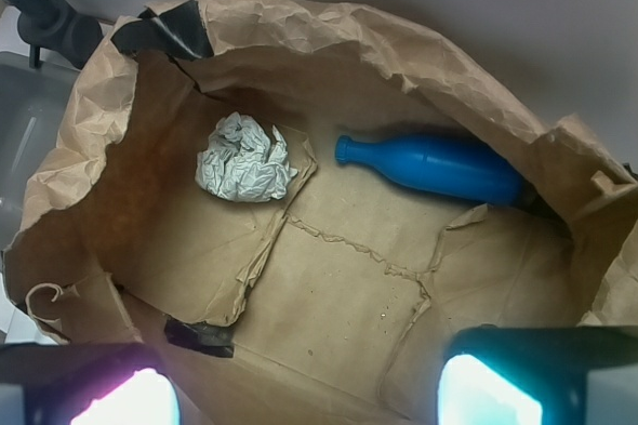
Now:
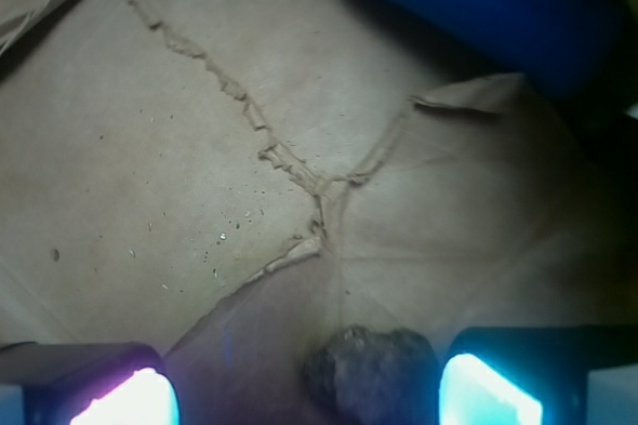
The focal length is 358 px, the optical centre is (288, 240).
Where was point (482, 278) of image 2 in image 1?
[508, 288]
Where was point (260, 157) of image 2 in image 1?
[385, 273]
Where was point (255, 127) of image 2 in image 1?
[378, 261]
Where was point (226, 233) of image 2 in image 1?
[383, 312]
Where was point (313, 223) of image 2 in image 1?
[422, 294]
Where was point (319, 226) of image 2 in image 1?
[425, 294]
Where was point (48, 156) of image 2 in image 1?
[291, 308]
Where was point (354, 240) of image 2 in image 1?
[443, 294]
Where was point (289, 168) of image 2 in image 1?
[400, 273]
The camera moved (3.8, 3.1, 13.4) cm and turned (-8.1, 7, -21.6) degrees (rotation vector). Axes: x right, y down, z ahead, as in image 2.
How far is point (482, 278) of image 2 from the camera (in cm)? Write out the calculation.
In image 1: (508, 288)
Lens distortion: too large to triangulate
Depth by eye ≈ 10.7 cm
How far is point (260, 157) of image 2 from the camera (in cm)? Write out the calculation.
In image 1: (385, 273)
Lens distortion: small
With the camera's turn undone = (385, 273) rotated by (8.1, -7, 21.6) degrees = (331, 248)
Parallax in y = 248 - 157 = 91 px
Pixels from centre = 248 - 240 = 8 px
Depth = (focal length · move down - pixels from centre · move ahead) / parallax = (358 · 3.1 - 8 · 13.4) / 91 = (1109.8 - 107.2) / 91 = 1002.6 / 91 = 11.0 cm
